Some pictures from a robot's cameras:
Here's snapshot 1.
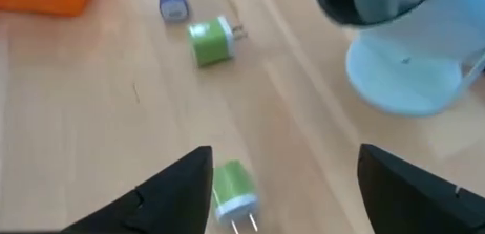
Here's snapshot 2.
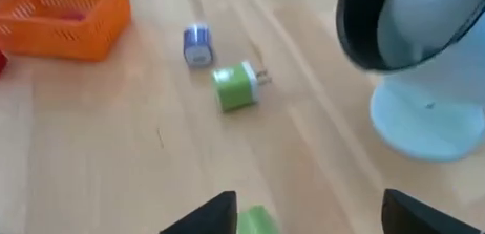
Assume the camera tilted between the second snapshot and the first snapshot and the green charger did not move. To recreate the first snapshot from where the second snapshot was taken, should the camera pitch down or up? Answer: down
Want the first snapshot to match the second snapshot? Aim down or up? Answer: up
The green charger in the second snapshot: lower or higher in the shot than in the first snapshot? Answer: lower
